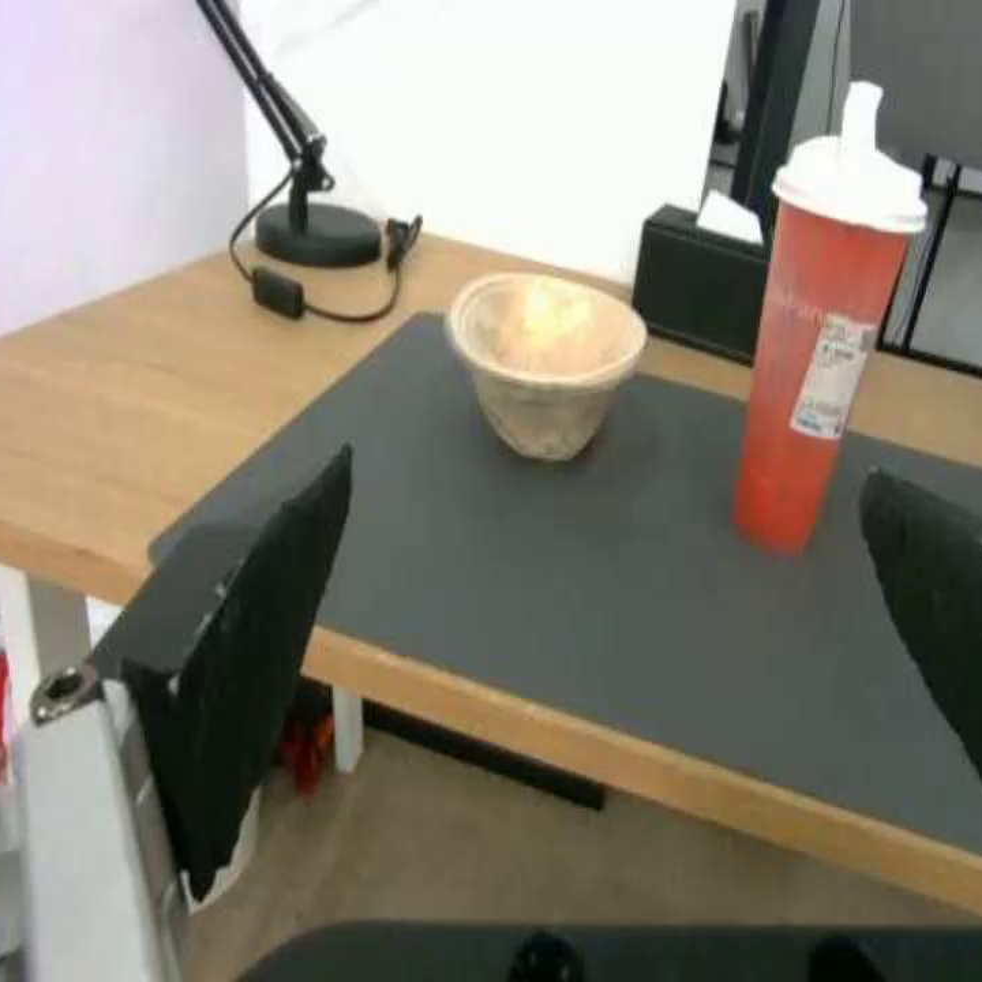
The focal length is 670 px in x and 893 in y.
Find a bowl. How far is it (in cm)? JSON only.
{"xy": [547, 345], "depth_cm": 57.3}
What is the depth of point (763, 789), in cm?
30.0
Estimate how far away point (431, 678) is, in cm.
32.3
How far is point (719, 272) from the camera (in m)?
0.719
